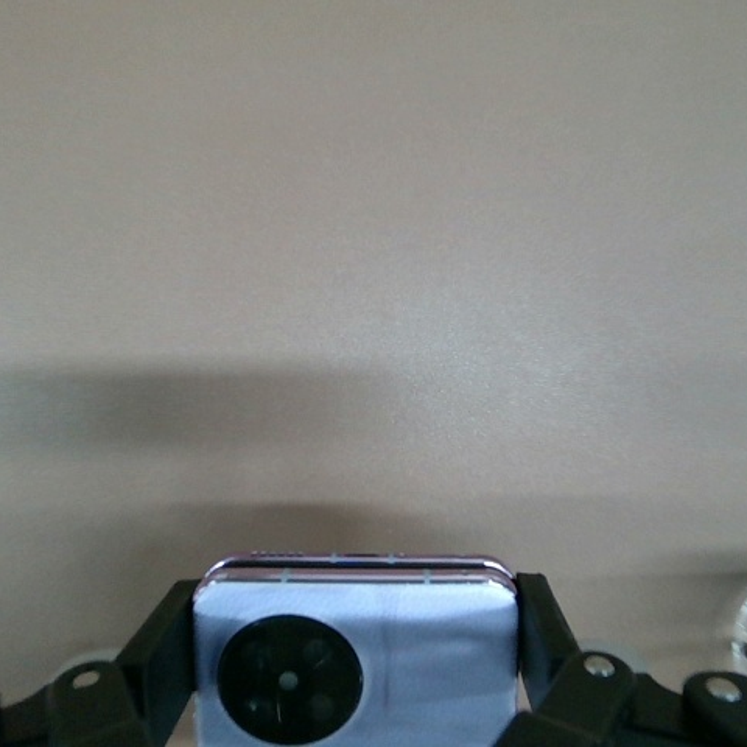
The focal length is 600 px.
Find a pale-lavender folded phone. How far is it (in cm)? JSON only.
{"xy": [350, 655], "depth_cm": 12.8}
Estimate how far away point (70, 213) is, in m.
0.229
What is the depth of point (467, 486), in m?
0.238
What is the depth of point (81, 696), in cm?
10.2
